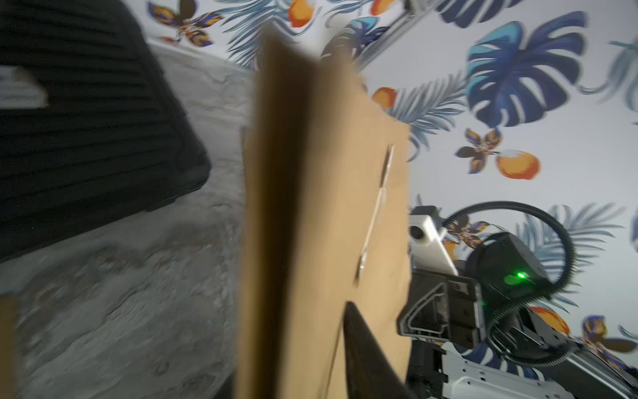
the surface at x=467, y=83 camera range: 24.5 in
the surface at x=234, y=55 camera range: 21.6 in
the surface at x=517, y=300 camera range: 11.5 in
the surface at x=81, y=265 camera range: 9.6 in
